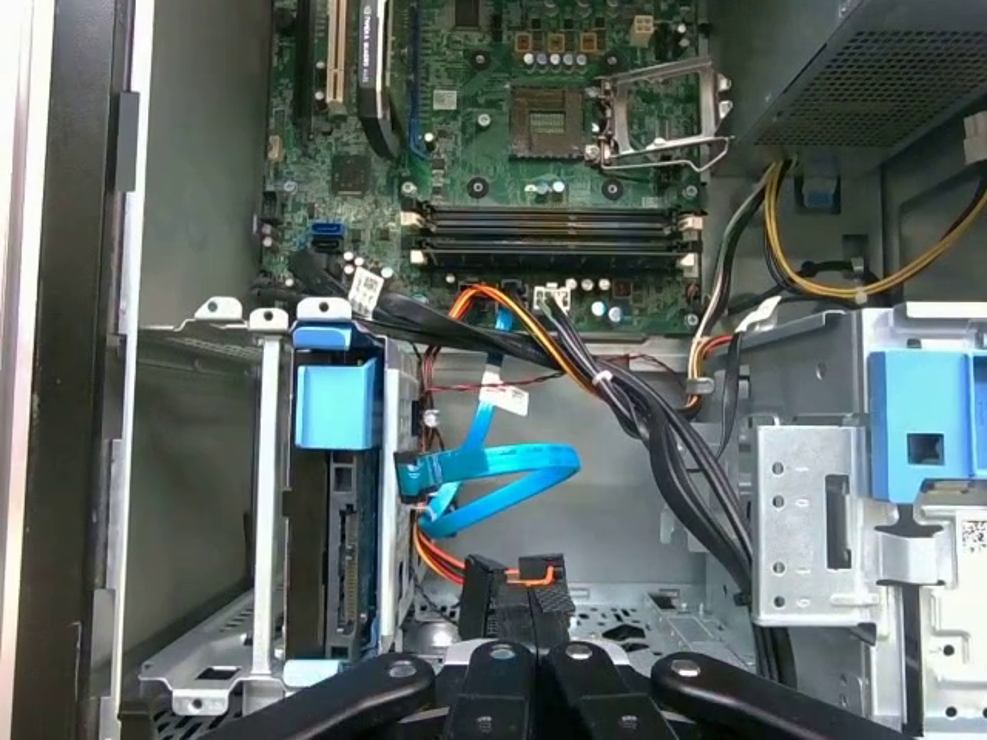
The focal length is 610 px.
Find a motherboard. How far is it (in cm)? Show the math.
Pixel: (437, 131)
Endpoints: (267, 169), (697, 169)
Size in the image = 697 - 267 = 430 px
True size ≈ 24.0 cm
Depth = focal length × true size / size in the image = 610 × 24.0 / 430 = 34.0 cm
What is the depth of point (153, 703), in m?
0.180
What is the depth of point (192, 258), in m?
0.261
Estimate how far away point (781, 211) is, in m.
0.349
